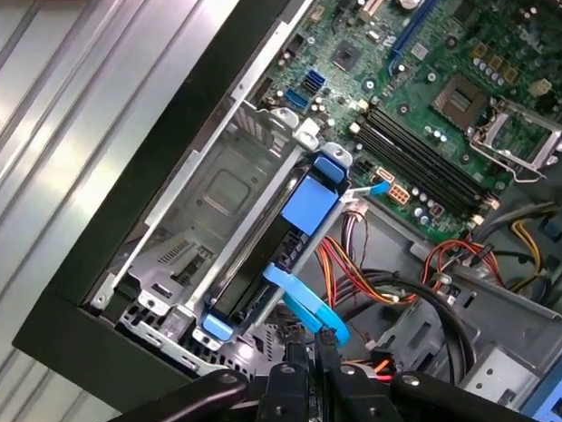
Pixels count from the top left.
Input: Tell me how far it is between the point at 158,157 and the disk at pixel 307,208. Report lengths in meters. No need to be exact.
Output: 0.08 metres
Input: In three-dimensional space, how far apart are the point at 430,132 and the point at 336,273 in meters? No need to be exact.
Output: 0.16 metres
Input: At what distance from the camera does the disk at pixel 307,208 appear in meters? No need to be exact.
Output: 0.19 metres
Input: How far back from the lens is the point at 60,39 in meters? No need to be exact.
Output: 0.33 metres
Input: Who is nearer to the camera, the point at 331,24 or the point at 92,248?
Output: the point at 92,248
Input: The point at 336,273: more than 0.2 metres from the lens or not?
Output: yes
